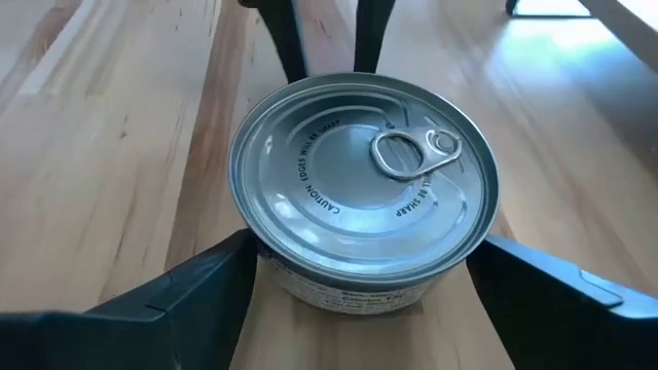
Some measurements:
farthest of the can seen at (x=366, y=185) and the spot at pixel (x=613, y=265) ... The spot at pixel (x=613, y=265).
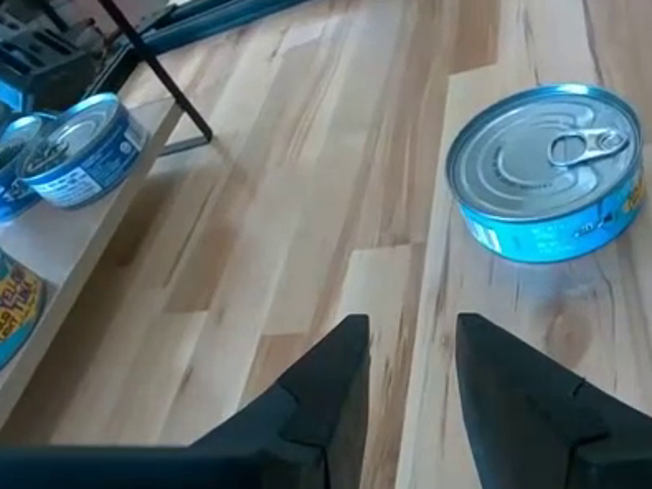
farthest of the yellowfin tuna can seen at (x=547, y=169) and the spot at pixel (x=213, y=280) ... The spot at pixel (x=213, y=280).
